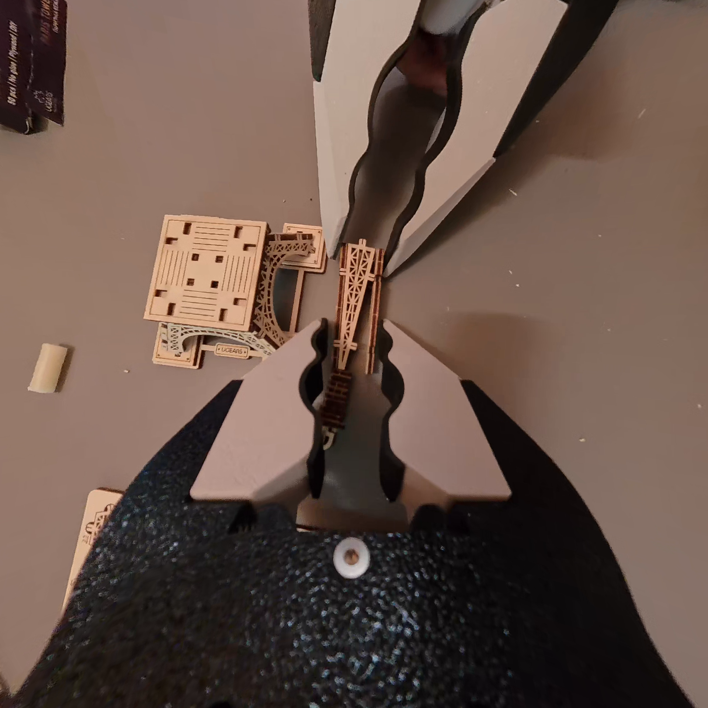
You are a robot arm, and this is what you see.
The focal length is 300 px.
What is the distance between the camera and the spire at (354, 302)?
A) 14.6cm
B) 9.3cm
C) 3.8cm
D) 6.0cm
A)
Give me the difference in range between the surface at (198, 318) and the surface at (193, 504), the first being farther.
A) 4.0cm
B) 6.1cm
B)
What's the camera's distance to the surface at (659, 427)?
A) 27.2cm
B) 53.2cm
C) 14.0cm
C)
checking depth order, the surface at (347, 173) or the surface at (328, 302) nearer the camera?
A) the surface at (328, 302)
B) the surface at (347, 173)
B)
